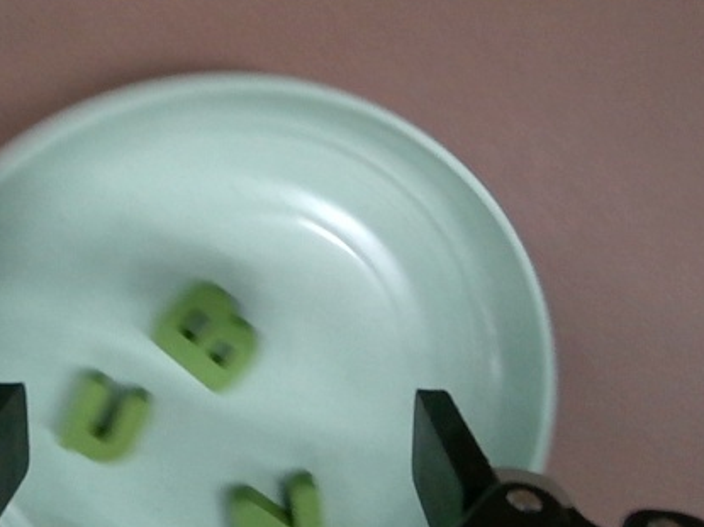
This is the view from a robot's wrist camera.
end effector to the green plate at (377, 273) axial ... 48 millimetres.
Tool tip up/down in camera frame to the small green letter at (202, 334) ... Up.
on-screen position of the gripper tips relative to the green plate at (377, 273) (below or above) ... Below.
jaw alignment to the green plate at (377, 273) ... 47 millimetres to the right, 26 millimetres up.
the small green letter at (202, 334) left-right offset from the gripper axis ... 8 millimetres to the left.
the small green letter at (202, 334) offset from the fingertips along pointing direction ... 34 millimetres.
